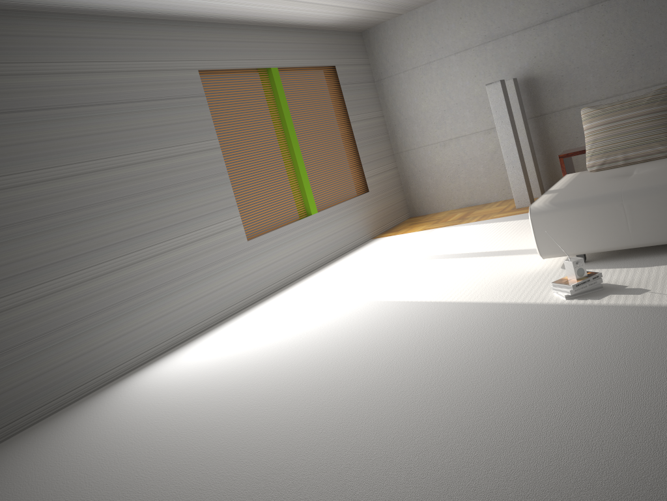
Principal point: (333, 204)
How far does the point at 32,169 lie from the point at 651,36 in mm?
7152

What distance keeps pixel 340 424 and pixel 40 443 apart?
2.23 m

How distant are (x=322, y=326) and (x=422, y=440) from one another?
2.23m

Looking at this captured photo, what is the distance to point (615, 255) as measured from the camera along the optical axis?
175 inches

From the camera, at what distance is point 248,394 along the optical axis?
366 cm

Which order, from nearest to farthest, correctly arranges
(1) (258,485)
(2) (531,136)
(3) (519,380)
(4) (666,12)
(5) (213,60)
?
(1) (258,485) < (3) (519,380) < (5) (213,60) < (4) (666,12) < (2) (531,136)

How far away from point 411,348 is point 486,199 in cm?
558

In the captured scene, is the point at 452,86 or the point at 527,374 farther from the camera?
the point at 452,86

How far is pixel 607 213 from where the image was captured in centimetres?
422

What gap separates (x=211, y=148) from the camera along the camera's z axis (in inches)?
243

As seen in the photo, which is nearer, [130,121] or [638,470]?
[638,470]

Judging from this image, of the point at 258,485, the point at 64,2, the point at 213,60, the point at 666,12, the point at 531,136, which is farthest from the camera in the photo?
the point at 531,136

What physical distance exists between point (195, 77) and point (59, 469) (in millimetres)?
4061

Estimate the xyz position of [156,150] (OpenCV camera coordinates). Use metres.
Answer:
(-1.72, -0.52, 5.57)

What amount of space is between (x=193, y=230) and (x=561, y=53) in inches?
215

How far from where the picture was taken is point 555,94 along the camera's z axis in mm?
7979

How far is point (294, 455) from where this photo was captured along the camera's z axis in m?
2.72

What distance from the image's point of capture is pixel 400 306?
4654 millimetres

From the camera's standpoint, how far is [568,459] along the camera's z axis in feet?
6.98

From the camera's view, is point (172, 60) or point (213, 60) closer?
point (172, 60)

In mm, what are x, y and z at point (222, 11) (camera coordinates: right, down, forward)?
(-1205, -2090, 6245)

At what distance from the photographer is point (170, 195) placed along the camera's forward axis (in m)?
5.62

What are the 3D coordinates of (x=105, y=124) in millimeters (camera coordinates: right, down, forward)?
(-2047, -711, 5162)
